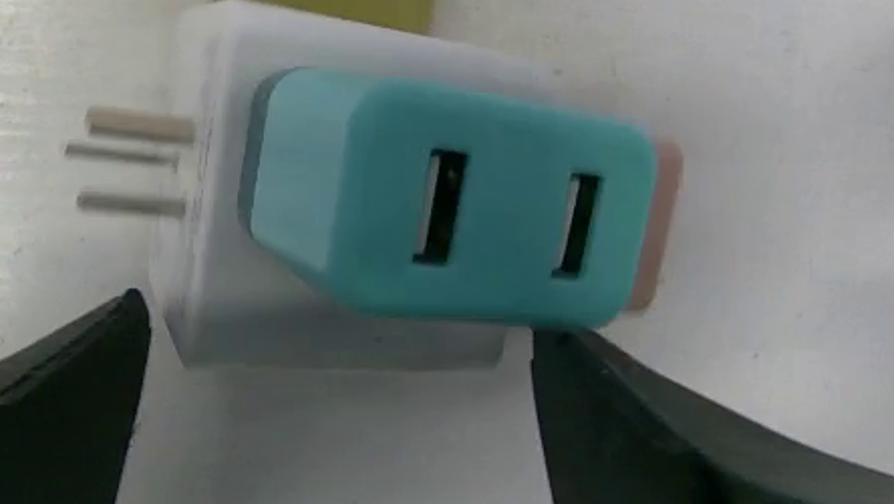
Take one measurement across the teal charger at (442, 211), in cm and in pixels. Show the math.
Actual size ~ 2.6 cm
Edges: (424, 318), (464, 90)
Apparent size = sqrt((464 - 424)**2 + (318 - 90)**2) = 231 px
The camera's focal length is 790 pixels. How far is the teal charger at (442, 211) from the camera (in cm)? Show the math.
Distance = focal length * actual size / apparent size = 790 * 2.6 / 231 = 8.9 cm
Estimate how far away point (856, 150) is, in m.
0.23
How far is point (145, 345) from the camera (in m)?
0.15
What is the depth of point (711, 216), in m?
0.22
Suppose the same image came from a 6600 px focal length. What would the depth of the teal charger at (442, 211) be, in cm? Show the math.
Distance = focal length * actual size / apparent size = 6600 * 2.6 / 231 = 74.3 cm
